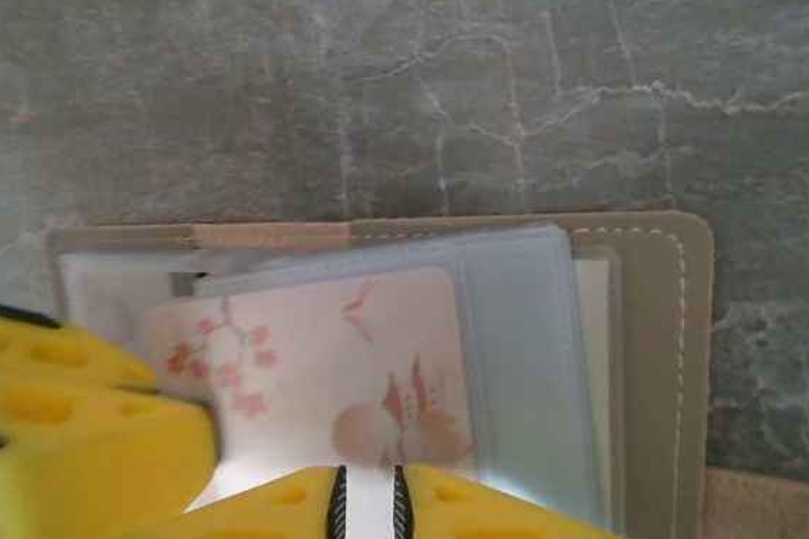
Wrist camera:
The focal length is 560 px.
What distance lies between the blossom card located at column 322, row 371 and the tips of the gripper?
0.022 m
